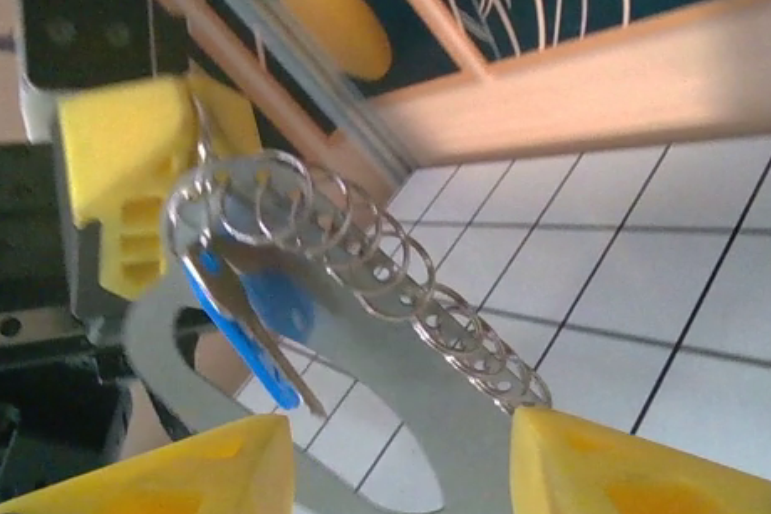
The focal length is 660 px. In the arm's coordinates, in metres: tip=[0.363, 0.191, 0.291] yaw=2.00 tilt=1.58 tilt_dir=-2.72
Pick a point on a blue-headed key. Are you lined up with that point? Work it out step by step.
Blue-headed key: pixel (240, 325)
Going straight down, the gripper lands: below the picture
Gap right in the picture ≈ -0.038 m
Gap up in the picture ≈ 0.052 m
Picture right, in the arm's axes = (cos(yaw), sin(yaw)) = (cos(2.00), sin(2.00)) = (-0.416, 0.909)
Picture up, in the arm's axes = (-sin(yaw), cos(yaw)) = (-0.909, -0.416)
Move = gap right × picture right + gap up × picture up = -0.038 × (-0.416, 0.909) + 0.052 × (-0.909, -0.416) = (-0.031, -0.056) m
New position = tip + move = (0.363, 0.191) + (-0.031, -0.056) = (0.332, 0.135) m
Length of the move = √((-0.031)² + (-0.056)²) = 0.064 m
Lined up (within 0.02 m)? 0.064 ≥ 0.02, so no
